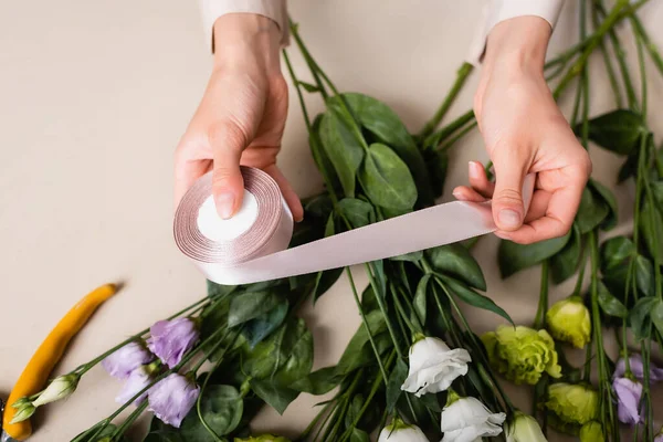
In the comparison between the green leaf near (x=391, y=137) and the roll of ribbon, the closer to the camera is the roll of ribbon.
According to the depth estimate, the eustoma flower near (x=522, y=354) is 58 cm from the camera.
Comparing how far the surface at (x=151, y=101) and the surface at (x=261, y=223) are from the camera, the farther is the surface at (x=151, y=101).
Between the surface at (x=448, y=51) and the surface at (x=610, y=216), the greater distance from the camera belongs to the surface at (x=448, y=51).
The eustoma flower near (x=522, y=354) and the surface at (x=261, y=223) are 22 cm apart.
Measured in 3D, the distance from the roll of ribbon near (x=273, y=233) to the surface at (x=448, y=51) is 36 cm.
